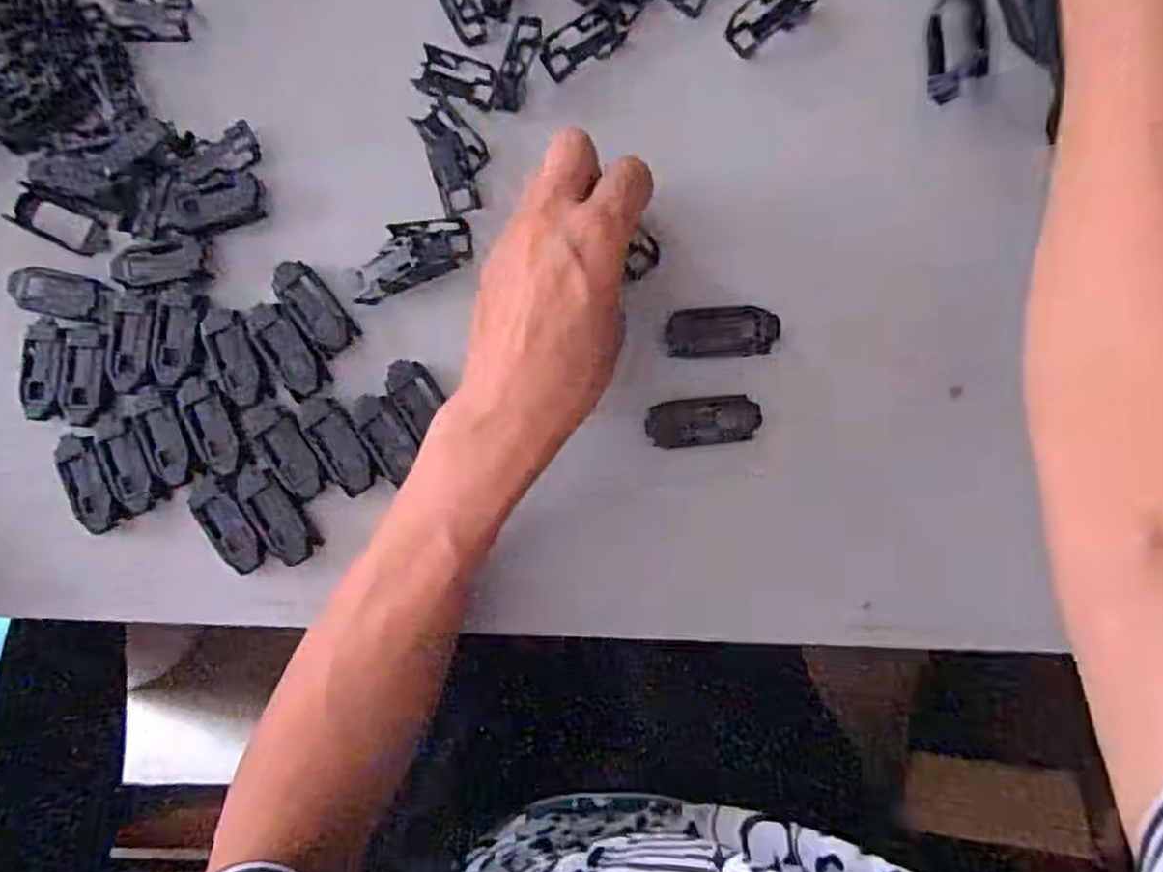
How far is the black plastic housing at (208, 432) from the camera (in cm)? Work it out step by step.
Edge pixels: (191, 377), (230, 475)
Physical size ≈ 5.1 cm
Apparent size = √((230 - 191)² + (475 - 377)²) = 105 px
Focal length ≈ 760 px
Depth = focal length · physical size / apparent size = 760 · 5.1 / 105 = 36.9 cm
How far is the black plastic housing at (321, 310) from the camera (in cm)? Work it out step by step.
Edge pixels: (281, 263), (344, 350)
Physical size ≈ 5.2 cm
Apparent size = √((344 - 281)² + (350 - 263)²) = 107 px
Depth = focal length · physical size / apparent size = 760 · 5.2 / 107 = 36.9 cm
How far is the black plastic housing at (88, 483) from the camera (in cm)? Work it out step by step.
Edge pixels: (66, 433), (105, 533)
Physical size ≈ 5.2 cm
Apparent size = √((105 - 66)² + (533 - 433)²) = 107 px
Depth = focal length · physical size / apparent size = 760 · 5.2 / 107 = 36.9 cm
